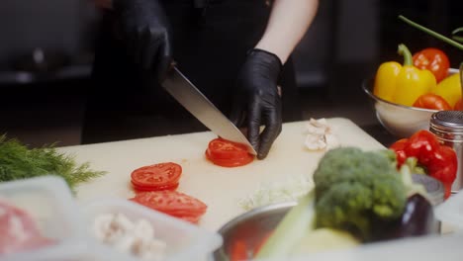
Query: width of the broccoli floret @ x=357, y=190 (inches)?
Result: 3.9
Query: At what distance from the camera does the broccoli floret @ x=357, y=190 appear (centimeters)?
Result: 112.3
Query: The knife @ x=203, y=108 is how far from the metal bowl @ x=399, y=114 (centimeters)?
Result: 30.9
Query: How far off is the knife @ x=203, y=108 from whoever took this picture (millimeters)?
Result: 1563
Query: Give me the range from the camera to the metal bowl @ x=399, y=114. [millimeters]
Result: 1604
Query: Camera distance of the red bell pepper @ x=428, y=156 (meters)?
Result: 1.423
